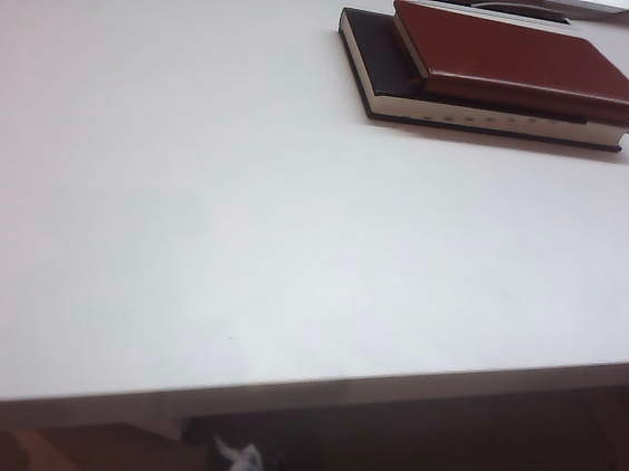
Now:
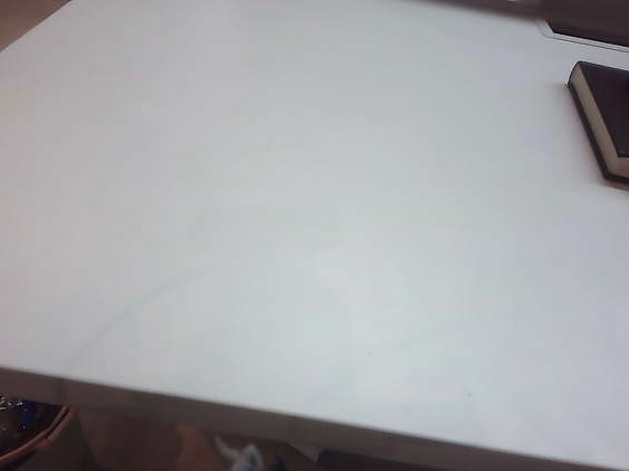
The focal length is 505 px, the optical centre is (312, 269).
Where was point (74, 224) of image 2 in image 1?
out of view
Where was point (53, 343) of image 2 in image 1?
out of view
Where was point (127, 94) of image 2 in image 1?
out of view
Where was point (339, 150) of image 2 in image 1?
[95, 112]
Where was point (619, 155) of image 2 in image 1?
[376, 94]
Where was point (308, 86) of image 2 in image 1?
[59, 46]
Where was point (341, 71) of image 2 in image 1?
[99, 28]
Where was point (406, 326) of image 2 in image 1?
[169, 286]
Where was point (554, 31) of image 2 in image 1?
out of view
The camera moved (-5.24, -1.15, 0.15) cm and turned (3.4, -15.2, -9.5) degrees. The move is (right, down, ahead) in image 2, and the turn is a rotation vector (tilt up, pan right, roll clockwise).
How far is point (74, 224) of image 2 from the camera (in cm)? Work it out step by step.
Same point in image 1: out of view, so can't triangulate
Depth by eye ≈ 28.0 cm
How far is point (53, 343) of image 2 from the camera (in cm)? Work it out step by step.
Same point in image 1: out of view, so can't triangulate
Depth by eye ≈ 22.6 cm
